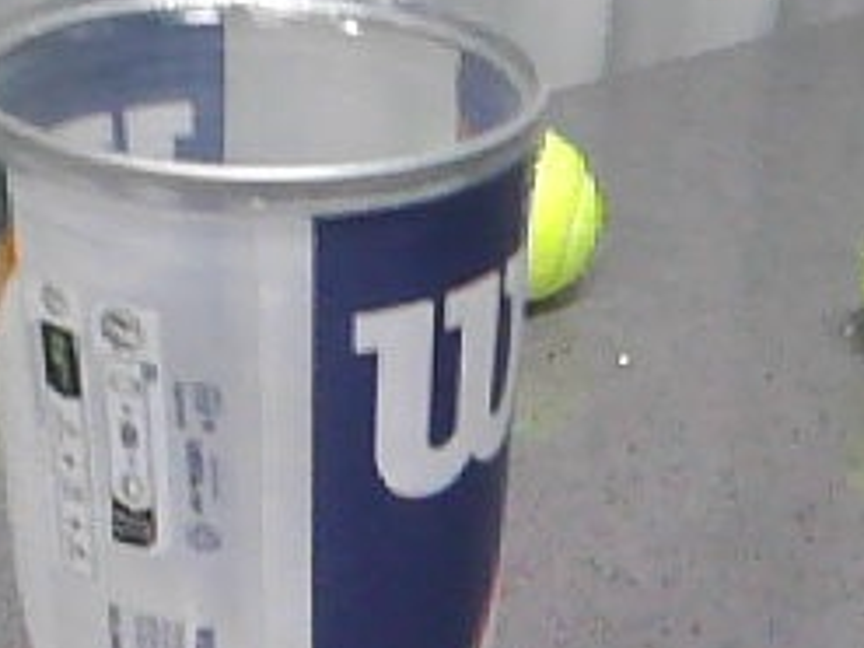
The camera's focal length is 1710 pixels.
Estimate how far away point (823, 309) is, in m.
0.633
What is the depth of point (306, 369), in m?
0.214
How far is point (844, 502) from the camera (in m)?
0.523
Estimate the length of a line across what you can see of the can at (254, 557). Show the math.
Actual size: about 6.8 cm
Edge pixels: (18, 586), (498, 528)
Size in pixels = sqrt((498 - 18)^2 + (586 - 528)^2) = 483 px
